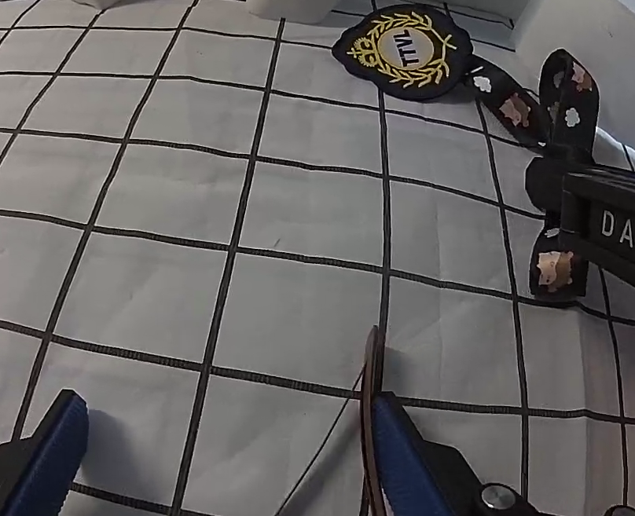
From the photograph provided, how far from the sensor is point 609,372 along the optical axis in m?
0.148

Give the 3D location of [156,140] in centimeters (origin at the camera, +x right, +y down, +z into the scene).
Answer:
(-5.8, -4.3, 16.6)

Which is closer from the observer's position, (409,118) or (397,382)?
(397,382)

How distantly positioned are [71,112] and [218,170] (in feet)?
0.226

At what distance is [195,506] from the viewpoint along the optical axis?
106 mm

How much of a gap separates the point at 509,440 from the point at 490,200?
8.9 centimetres

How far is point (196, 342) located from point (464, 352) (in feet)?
0.261

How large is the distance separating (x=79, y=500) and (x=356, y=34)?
0.215 meters

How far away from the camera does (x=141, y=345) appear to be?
0.125 metres

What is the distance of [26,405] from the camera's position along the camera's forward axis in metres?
0.110

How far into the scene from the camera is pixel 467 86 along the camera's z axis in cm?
20.4

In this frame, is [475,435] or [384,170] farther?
[384,170]

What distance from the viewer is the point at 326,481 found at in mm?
115

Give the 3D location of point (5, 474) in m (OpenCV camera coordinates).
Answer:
(-0.054, 0.040, 0.067)

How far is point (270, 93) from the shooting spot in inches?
7.45

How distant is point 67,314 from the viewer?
0.126 m

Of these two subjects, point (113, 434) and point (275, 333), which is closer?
point (113, 434)
